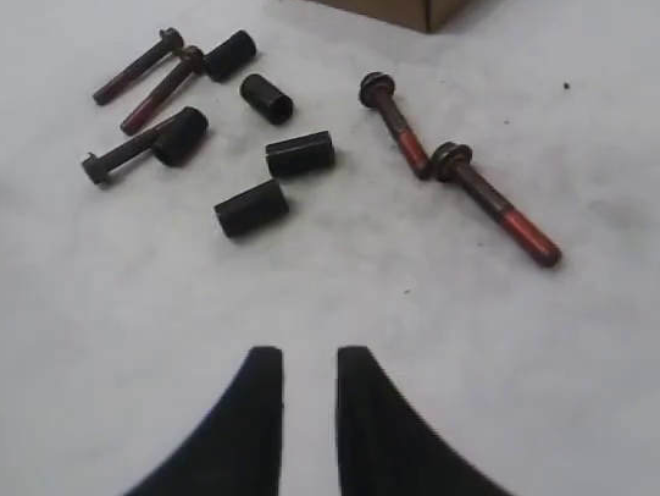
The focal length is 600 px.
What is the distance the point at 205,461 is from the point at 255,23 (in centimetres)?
37.4

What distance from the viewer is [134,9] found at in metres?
0.460

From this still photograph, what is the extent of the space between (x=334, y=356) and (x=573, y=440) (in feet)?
0.289

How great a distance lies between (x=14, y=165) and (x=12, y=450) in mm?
193

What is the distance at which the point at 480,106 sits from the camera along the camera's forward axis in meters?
0.304

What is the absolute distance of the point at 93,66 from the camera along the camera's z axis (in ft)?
1.381

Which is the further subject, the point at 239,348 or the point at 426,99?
the point at 426,99

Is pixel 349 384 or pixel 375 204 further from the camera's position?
pixel 375 204

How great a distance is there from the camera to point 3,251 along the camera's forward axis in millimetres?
322

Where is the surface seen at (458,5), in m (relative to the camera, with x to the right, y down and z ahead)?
(0.077, -0.146, 0.359)

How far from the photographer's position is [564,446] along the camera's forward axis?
0.657ft

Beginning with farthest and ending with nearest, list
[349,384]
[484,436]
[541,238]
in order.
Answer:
1. [541,238]
2. [484,436]
3. [349,384]

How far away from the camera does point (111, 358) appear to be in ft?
0.861

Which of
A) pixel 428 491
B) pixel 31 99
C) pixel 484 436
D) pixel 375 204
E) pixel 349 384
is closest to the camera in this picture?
pixel 428 491

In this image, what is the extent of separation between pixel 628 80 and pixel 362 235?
0.493 ft

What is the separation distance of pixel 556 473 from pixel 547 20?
246 mm

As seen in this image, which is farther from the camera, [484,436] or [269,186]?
[269,186]

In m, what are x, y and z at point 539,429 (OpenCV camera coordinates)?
(0.070, 0.060, 0.205)

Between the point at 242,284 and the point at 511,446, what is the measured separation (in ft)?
0.426

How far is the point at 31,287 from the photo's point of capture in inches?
11.82

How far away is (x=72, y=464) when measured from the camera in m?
0.236

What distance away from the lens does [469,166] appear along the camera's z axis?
27.1 centimetres

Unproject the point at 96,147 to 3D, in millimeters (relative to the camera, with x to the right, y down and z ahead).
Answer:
(-142, -61, 360)
